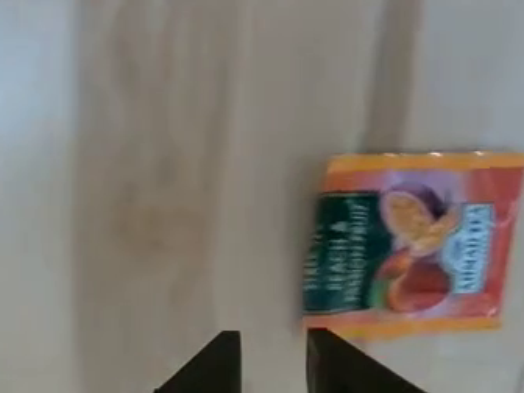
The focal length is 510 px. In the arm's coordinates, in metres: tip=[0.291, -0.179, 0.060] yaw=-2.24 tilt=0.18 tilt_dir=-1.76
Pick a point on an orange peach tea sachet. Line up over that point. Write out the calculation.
Orange peach tea sachet: pixel (406, 264)
Going straight down, the gripper lands at: (230, 271)
Error right in the image ≈ 0.063 m
Error up in the image ≈ 0.001 m
Image right, in the arm's axes = (cos(yaw), sin(yaw)) = (cos(-2.24), sin(-2.24)) = (-0.620, -0.784)
Image up, in the arm's axes = (-sin(yaw), cos(yaw)) = (0.784, -0.620)
Move = error right × image right + error up × image up = 0.063 × (-0.620, -0.784) + 0.001 × (0.784, -0.620) = (-0.038, -0.050) m
Target = tip + move = (0.291, -0.179) + (-0.038, -0.050) = (0.253, -0.229) m
Distance to move = √((-0.038)² + (-0.050)²) = 0.063 m
Already lined up (within 0.02 m)? 0.063 ≥ 0.02, so no
